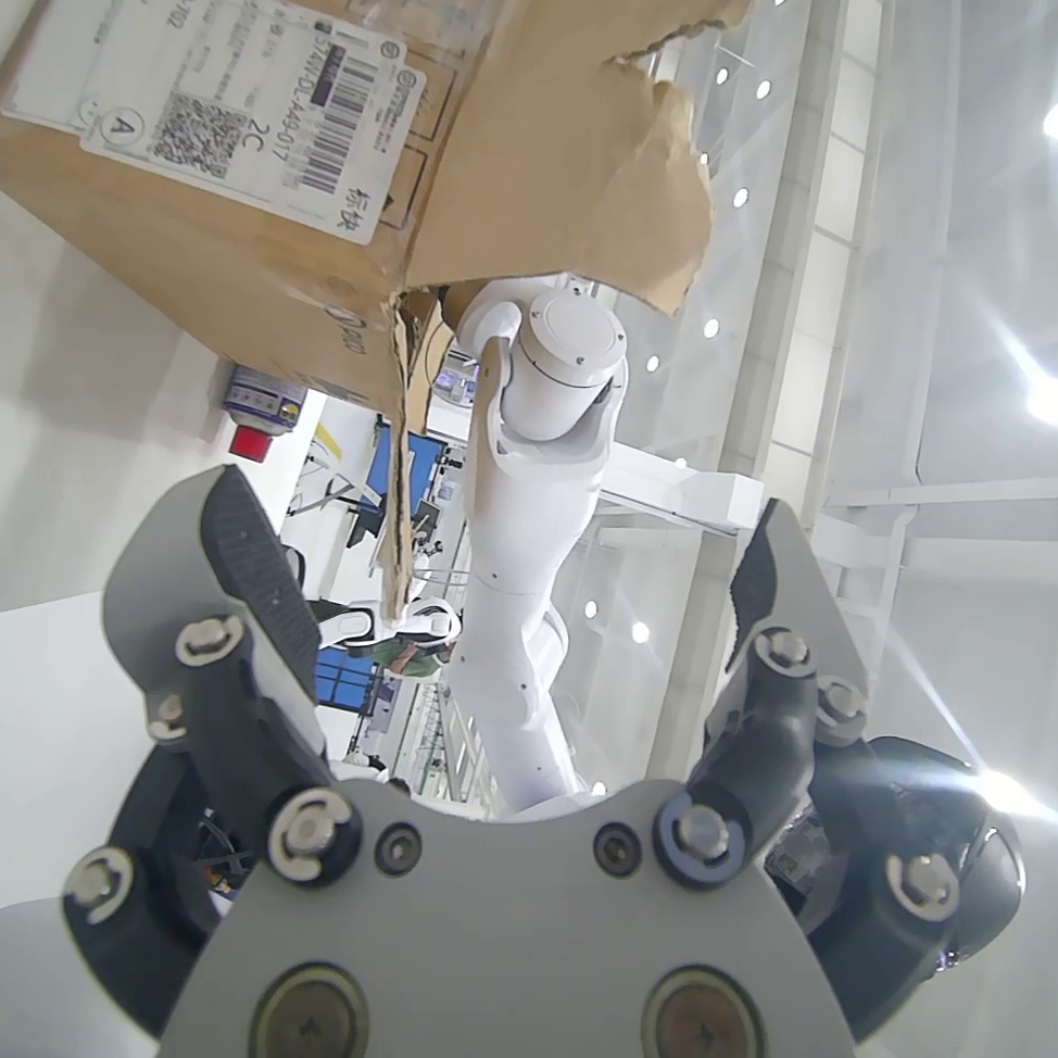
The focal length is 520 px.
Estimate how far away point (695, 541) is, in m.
6.150
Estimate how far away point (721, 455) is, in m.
6.024
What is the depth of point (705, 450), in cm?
594.9
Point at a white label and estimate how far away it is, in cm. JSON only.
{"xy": [278, 108], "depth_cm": 18.2}
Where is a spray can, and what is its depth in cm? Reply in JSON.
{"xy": [264, 402], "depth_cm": 46.4}
